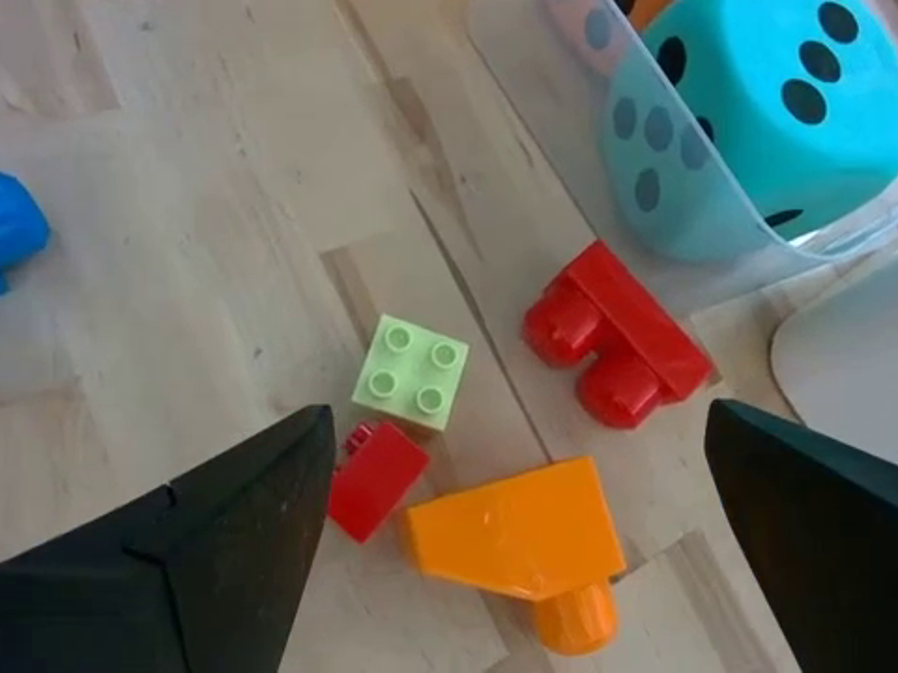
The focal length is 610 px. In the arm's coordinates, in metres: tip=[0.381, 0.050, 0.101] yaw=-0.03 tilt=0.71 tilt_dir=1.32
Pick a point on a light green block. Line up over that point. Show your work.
Light green block: at (406, 367)
Going straight down, the gripper lands at: (448, 487)
Gap right in the image: about -0.017 m
Gap up in the image: about 0.037 m
Image right, in the arm's axes = (cos(yaw), sin(yaw)) = (cos(-0.03), sin(-0.03)) = (1.000, -0.030)
Image up, in the arm's axes = (-sin(yaw), cos(yaw)) = (0.030, 1.000)
Move = gap right * image right + gap up * image up = -0.017 * (1.000, -0.030) + 0.037 * (0.030, 1.000) = (-0.016, 0.038) m
Goal = tip + move = (0.381, 0.050) + (-0.016, 0.038) = (0.365, 0.088) m
Length of the move = sqrt((-0.016)^2 + 0.038^2) = 0.041 m
Lined up before moving (within 0.02 m)? 0.041 >= 0.02, so no
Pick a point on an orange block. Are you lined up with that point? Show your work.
Orange block: at (509, 528)
Going straight down, the gripper lands at: (448, 487)
Gap right in the image: about 0.015 m
Gap up in the image: about -0.014 m
Image right, in the arm's axes = (cos(yaw), sin(yaw)) = (cos(-0.03), sin(-0.03)) = (1.000, -0.030)
Image up, in the arm's axes = (-sin(yaw), cos(yaw)) = (0.030, 1.000)
Move = gap right * image right + gap up * image up = 0.015 * (1.000, -0.030) + (-0.014) * (0.030, 1.000) = (0.015, -0.014) m
Goal = tip + move = (0.381, 0.050) + (0.015, -0.014) = (0.396, 0.036) m
Length of the move = sqrt(0.015^2 + (-0.014)^2) = 0.021 m
Lined up (within 0.02 m)? 0.021 >= 0.02, so no
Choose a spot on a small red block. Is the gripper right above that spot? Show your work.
Small red block: at (373, 477)
Going straight down, the gripper lands at: (448, 487)
Gap right in the image: about -0.027 m
Gap up in the image: about -0.001 m
Image right, in the arm's axes = (cos(yaw), sin(yaw)) = (cos(-0.03), sin(-0.03)) = (1.000, -0.030)
Image up, in the arm's axes = (-sin(yaw), cos(yaw)) = (0.030, 1.000)
Move = gap right * image right + gap up * image up = -0.027 * (1.000, -0.030) + (-0.001) * (0.030, 1.000) = (-0.027, 0.000) m
Goal = tip + move = (0.381, 0.050) + (-0.027, 0.000) = (0.354, 0.050) m
Length of the move = sqrt((-0.027)^2 + 0.000^2) = 0.027 m
Lined up (within 0.02 m)? 0.027 >= 0.02, so no
